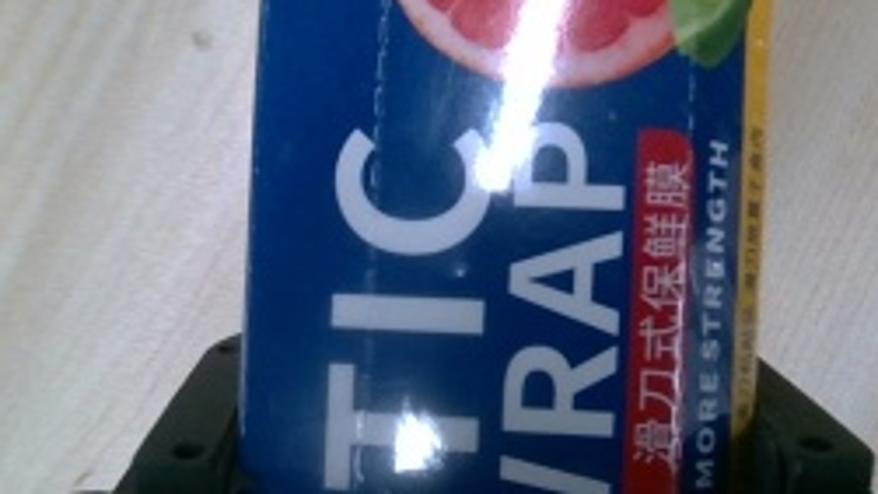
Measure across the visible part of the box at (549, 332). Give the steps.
Actual size ≈ 5.2 cm
Opposite edges: (245, 322), (751, 340)
Size in the image = sqrt((751 - 245)^2 + (340 - 322)^2) = 506 px
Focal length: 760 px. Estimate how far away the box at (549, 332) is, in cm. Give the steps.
Distance = focal length * actual size / size in the image = 760 * 5.2 / 506 = 7.8 cm
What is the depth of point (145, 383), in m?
0.128
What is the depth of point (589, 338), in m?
0.074
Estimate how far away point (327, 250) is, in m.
0.076
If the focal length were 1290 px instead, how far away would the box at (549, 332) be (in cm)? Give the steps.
Distance = focal length * actual size / size in the image = 1290 * 5.2 / 506 = 13.3 cm
